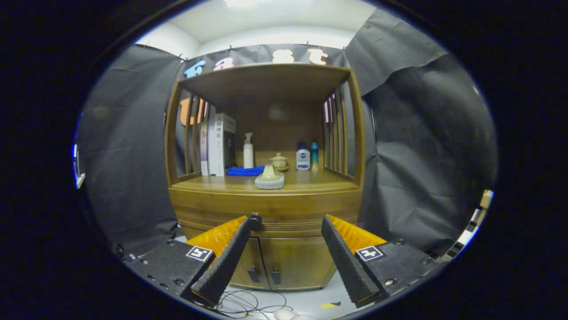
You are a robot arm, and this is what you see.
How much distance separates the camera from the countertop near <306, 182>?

40.9 centimetres

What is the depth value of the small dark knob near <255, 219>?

28.3 centimetres

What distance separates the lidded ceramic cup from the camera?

59.3 centimetres

